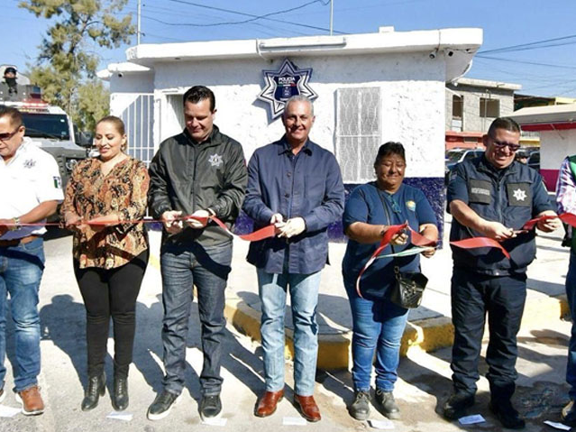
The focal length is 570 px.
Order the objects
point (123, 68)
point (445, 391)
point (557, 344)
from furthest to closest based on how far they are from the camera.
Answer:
1. point (123, 68)
2. point (557, 344)
3. point (445, 391)

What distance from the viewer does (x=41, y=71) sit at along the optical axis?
25.7m

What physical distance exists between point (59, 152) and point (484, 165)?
24.6 feet

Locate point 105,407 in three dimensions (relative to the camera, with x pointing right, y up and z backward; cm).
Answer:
(-121, -126, -379)

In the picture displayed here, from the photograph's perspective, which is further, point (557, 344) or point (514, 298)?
point (557, 344)

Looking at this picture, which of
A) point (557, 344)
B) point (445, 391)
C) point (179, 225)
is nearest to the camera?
point (179, 225)

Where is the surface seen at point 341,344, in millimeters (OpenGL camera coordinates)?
(427, -1025, -4566)

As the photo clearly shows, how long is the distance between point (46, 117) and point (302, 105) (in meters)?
8.36

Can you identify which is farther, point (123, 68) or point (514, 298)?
point (123, 68)

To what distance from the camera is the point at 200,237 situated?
11.9 ft

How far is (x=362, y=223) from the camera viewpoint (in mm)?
3588

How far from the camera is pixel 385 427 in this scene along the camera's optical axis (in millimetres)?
3530

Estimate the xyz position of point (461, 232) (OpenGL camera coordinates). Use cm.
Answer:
(113, -11, -369)

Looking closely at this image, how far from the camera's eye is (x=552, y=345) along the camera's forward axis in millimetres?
5070

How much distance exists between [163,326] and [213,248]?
24.6 inches

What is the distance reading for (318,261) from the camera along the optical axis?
12.0 feet

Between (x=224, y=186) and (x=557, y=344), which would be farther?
(x=557, y=344)

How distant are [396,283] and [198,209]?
1320 millimetres

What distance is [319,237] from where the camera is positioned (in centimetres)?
369

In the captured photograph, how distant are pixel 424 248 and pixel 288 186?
943mm

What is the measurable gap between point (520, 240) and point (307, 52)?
5899 mm

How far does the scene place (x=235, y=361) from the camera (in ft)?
15.2

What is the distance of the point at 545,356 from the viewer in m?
4.81
